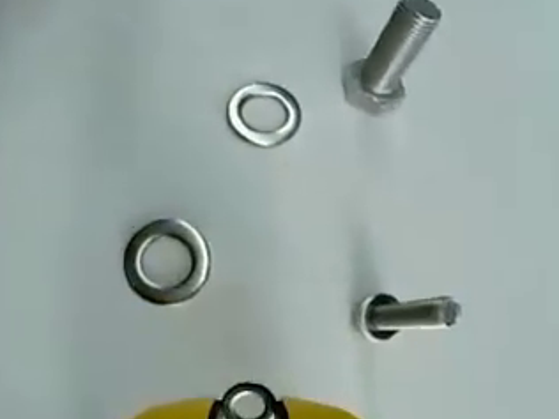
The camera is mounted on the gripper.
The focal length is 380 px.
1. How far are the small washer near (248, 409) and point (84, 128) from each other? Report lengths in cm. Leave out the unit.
14.5
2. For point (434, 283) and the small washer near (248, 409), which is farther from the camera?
point (434, 283)
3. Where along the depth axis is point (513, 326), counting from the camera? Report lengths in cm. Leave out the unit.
16.3
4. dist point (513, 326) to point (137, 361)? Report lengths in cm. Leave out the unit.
18.4
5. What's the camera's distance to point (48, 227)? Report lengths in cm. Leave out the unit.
14.3
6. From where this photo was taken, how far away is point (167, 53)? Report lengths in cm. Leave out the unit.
17.9
